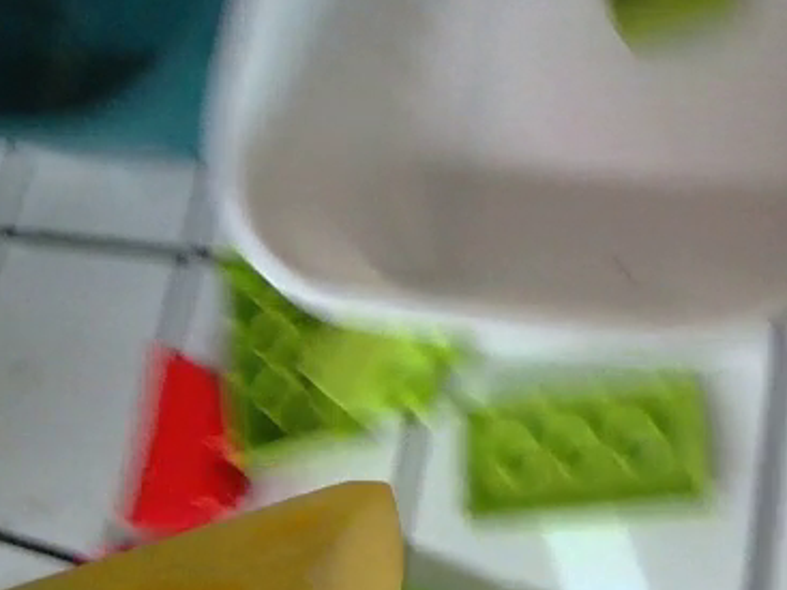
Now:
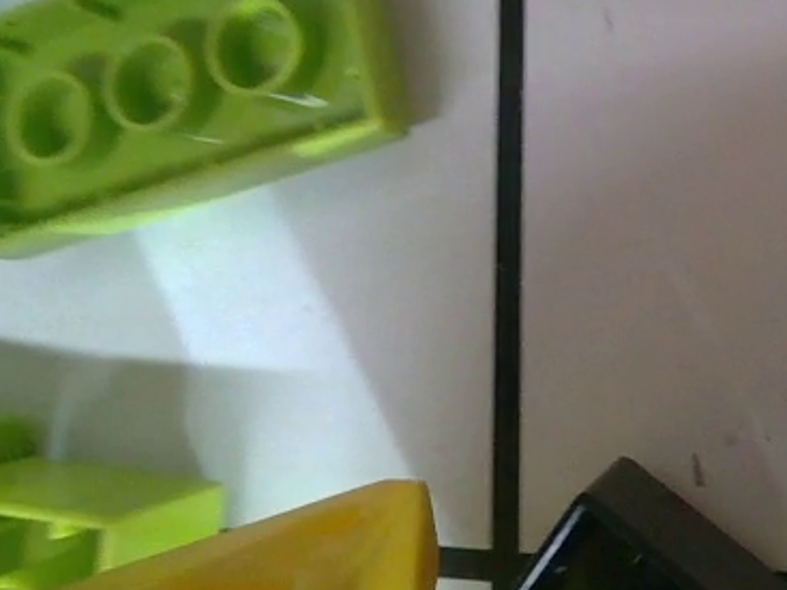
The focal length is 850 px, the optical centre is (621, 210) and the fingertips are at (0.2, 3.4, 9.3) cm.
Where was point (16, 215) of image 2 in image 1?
[486, 500]
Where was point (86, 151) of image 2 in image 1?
[528, 473]
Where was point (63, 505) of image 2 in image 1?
out of view
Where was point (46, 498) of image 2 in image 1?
out of view
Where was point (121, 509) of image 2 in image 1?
out of view
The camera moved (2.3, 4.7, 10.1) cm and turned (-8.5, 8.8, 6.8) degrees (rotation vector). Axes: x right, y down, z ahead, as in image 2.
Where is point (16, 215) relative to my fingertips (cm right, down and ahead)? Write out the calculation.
In image 1: (486, 500)
Lens distortion: small
Corrected for the turn = (486, 500) rotated by (8.5, -8.8, -6.8) degrees = (384, 394)
Disparity in x = 384 - 16 = 368 px
Pixels from centre = 384 - 621 = -237 px
Depth = (focal length * move right - pixels from centre * move ahead) / disparity = (850 * 2.3 - (-237) * 10.1) / 368 = (1955 - (-2393.7)) / 368 = 4348.7 / 368 = 11.8 cm
Right of the camera = (x - centre x) * depth / focal length = (16 - 621) * 11.8 / 850 = -8.4 cm
Down from the camera = (y - centre y) * depth / focal length = (215 - 210) * 11.8 / 850 = 0.1 cm
Offset = (right, down, depth) - fingertips = (-8.4, 0.1, 11.8) - (0.2, 3.4, 9.3) = (-8.6, -3.3, 2.5) cm
Between the fingers? no
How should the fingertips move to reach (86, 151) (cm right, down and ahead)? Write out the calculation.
In image 1: (528, 473)
Lens distortion: small
Corrected for the turn = (528, 473) rotated by (8.5, -8.8, -6.8) degrees = (423, 362)
Disparity in x = 423 - 86 = 337 px
Pixels from centre = 423 - 621 = -198 px
Depth = (focal length * move right - pixels from centre * move ahead) / disparity = (850 * 2.3 - (-198) * 10.1) / 337 = (1955 - (-1999.8)) / 337 = 3954.8 / 337 = 11.7 cm
Right of the camera = (x - centre x) * depth / focal length = (86 - 621) * 11.7 / 850 = -7.4 cm
Down from the camera = (y - centre y) * depth / focal length = (151 - 210) * 11.7 / 850 = -0.8 cm
Offset = (right, down, depth) - fingertips = (-7.4, -0.8, 11.7) - (0.2, 3.4, 9.3) = (-7.6, -4.2, 2.4) cm
Between the fingers? no
